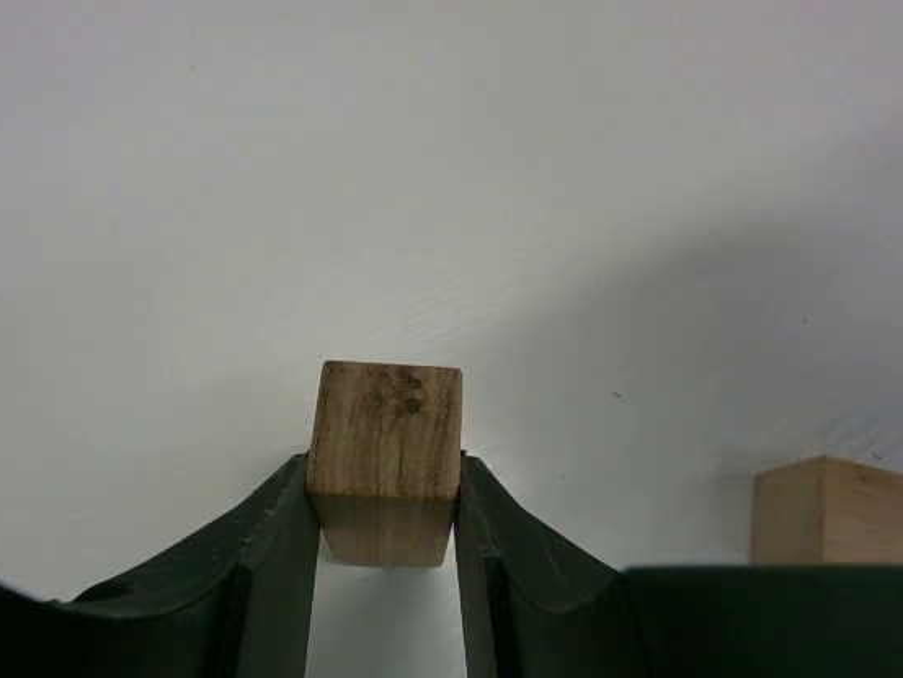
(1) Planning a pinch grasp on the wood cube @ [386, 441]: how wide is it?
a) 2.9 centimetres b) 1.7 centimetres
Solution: a)
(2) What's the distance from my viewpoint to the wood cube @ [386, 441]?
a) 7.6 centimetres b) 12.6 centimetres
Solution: b)
